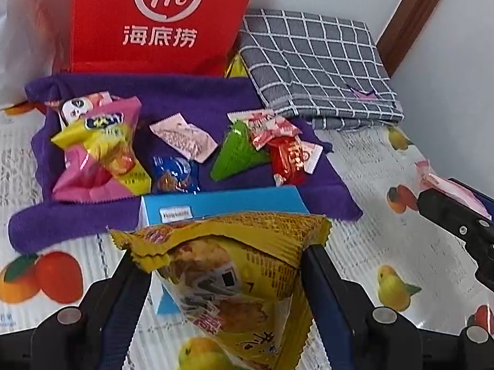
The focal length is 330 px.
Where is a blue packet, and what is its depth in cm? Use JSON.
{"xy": [175, 174], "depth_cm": 34.7}
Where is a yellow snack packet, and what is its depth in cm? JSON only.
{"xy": [230, 272], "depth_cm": 9.4}
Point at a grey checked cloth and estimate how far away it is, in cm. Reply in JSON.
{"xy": [314, 67], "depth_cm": 53.6}
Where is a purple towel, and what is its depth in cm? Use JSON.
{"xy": [203, 99], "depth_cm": 46.5}
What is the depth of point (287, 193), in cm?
32.2
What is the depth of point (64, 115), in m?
0.319
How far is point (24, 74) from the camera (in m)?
0.338
